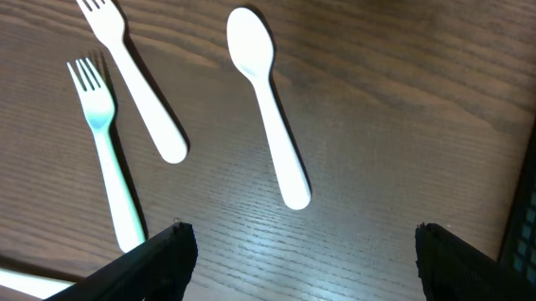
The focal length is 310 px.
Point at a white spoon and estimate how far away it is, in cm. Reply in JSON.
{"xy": [250, 44], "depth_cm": 23.4}
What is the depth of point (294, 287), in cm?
25.4
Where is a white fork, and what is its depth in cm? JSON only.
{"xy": [98, 8], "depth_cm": 24.2}
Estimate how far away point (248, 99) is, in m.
0.246
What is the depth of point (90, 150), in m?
0.253
